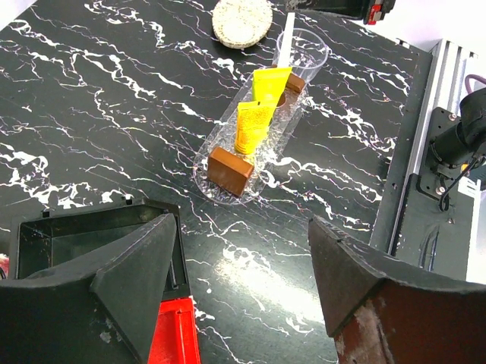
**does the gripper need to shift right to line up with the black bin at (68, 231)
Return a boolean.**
false

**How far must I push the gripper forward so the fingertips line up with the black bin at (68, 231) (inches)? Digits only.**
4.6

